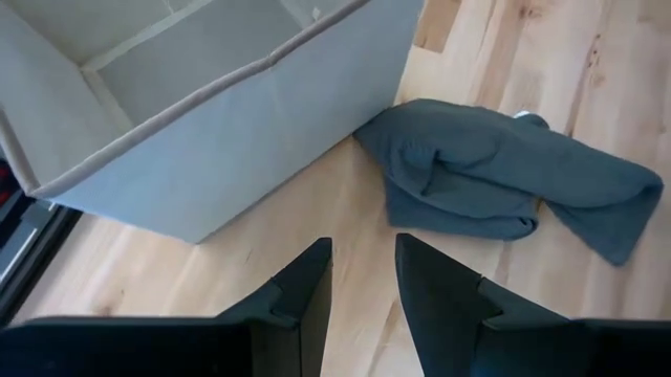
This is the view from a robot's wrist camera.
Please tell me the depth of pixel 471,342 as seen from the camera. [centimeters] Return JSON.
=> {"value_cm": 6.2}
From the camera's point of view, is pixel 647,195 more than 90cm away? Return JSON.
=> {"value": false}
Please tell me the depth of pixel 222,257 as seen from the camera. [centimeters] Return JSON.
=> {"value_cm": 36.9}
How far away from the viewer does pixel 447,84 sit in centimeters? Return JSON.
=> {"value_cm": 42.0}
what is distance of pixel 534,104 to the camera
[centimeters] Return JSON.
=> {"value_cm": 40.6}
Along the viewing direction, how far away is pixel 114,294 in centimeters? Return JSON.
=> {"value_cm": 36.2}
